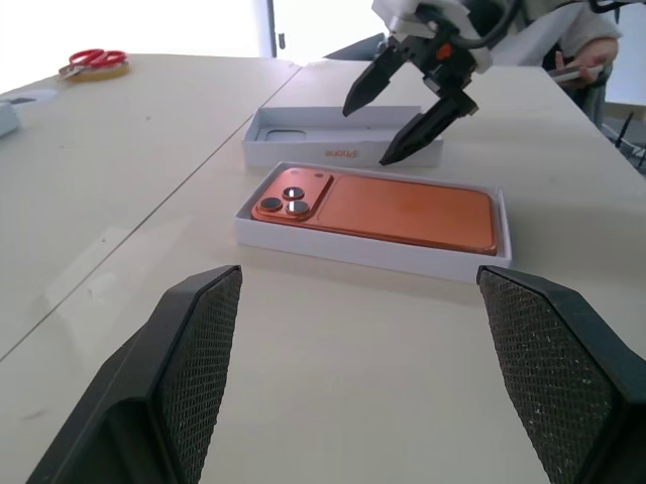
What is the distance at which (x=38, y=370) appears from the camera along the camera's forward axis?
0.198 m

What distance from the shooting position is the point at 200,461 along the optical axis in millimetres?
73

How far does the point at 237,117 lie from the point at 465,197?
12.23 inches

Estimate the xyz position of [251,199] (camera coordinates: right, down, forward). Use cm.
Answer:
(-5.2, -3.4, 28.9)

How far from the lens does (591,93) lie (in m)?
0.965

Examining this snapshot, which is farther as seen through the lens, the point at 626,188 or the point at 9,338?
the point at 626,188

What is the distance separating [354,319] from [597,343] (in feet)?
0.524

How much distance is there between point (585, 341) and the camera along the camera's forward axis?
64mm

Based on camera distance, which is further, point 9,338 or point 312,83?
point 312,83

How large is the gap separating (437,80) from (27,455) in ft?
1.067

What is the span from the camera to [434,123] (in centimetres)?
32.0

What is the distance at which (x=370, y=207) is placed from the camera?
0.277 meters

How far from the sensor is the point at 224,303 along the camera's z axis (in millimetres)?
89

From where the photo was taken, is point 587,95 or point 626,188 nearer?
point 626,188

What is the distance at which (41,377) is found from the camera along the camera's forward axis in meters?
0.195

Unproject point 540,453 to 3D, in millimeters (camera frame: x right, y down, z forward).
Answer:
(41, 40, 75)

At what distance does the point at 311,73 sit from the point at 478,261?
0.525 metres

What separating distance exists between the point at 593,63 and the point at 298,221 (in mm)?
1027

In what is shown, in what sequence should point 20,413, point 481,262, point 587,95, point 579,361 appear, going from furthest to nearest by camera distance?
point 587,95
point 481,262
point 20,413
point 579,361

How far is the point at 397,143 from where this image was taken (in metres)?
0.338

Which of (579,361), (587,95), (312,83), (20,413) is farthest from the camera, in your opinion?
(587,95)

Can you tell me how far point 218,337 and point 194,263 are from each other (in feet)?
0.621

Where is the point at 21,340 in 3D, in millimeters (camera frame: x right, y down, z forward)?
(-165, 51, 214)
